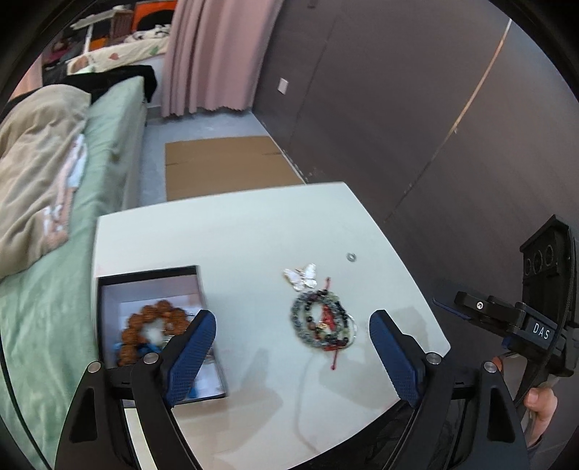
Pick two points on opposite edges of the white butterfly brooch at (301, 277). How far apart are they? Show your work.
Physical size ~ 3.6 cm
Opposite edges: (288, 281), (315, 275)
Apparent size = sqrt((315 - 288)**2 + (281 - 275)**2) = 28 px
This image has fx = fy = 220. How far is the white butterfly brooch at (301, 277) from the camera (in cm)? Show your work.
Distance from the camera = focal length * physical size / apparent size = 220 * 3.6 / 28 = 28.3 cm
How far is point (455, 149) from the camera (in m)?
0.450
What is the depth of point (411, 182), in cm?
62.1
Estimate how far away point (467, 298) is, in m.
0.120
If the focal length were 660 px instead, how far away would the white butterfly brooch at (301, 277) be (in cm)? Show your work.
Distance from the camera = focal length * physical size / apparent size = 660 * 3.6 / 28 = 84.9 cm
